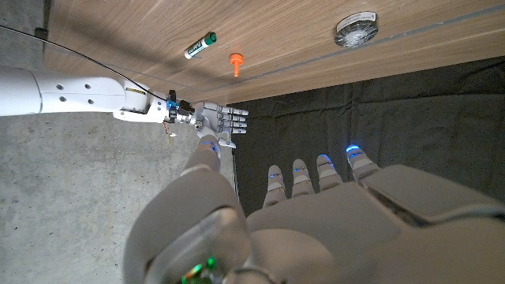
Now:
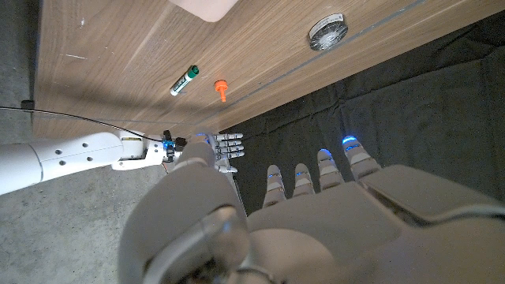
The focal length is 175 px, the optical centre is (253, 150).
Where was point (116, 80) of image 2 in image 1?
[132, 30]
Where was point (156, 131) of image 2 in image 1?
[164, 89]
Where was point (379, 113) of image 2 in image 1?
[388, 125]
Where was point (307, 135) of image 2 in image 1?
[312, 129]
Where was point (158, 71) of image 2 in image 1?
[176, 30]
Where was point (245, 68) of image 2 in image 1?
[265, 46]
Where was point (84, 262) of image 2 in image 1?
[81, 197]
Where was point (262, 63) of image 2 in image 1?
[283, 45]
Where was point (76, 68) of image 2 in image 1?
[93, 8]
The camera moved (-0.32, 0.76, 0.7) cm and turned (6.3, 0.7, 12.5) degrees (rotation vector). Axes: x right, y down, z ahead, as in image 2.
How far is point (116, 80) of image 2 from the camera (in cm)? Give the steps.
In image 1: (132, 30)
Lens distortion: small, but non-square pixels can throw off triangulation
Estimated depth ≈ 36.4 cm
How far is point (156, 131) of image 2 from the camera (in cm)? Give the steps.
In image 1: (164, 89)
Lens distortion: small
Without the rotation = (164, 89) rotated by (-6.3, -0.7, -12.5) degrees = (155, 130)
Parallax in x = 155 − 156 = -1 px, too small to triangulate
Estimated depth ≈ 73.3 cm
